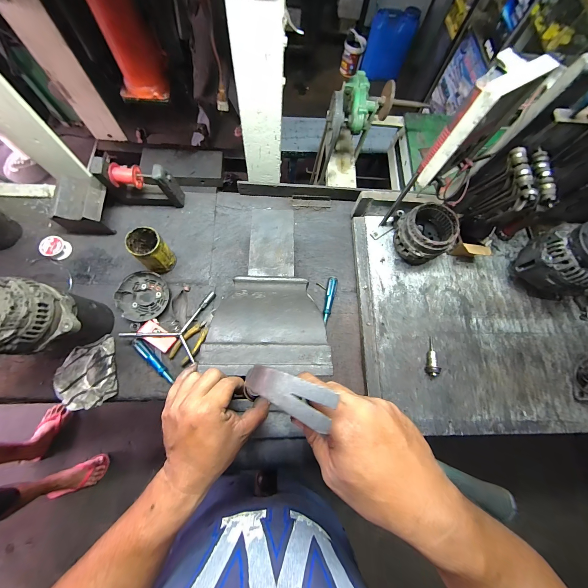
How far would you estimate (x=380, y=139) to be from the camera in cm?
134.8

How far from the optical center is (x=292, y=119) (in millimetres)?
1397

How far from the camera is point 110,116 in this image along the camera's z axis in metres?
0.989

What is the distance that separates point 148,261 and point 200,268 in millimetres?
127

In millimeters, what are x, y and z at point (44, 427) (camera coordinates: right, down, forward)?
(-1233, 660, 1236)

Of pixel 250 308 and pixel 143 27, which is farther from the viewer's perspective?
pixel 143 27

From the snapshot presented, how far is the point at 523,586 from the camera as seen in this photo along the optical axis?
0.703 feet

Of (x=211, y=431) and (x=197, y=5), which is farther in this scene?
(x=197, y=5)

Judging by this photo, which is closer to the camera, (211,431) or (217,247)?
(211,431)

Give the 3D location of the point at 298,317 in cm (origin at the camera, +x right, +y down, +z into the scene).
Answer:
(0.7, 3.9, 40.7)

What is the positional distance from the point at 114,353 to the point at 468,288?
953mm

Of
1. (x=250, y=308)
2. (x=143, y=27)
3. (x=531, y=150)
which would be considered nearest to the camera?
(x=250, y=308)

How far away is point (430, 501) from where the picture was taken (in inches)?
7.85

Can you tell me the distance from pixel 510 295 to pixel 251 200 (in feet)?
2.618

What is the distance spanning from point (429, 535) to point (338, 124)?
0.843 meters

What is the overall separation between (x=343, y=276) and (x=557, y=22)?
105.4 centimetres

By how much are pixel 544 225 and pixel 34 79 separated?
2.689 m

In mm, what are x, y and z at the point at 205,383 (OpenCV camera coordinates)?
(-112, 112, 315)

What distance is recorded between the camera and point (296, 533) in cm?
30.7

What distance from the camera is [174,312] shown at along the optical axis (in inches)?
25.49

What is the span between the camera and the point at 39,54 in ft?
2.549

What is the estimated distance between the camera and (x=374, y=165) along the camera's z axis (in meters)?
1.604

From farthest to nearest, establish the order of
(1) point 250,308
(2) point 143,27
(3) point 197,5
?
1. (3) point 197,5
2. (2) point 143,27
3. (1) point 250,308
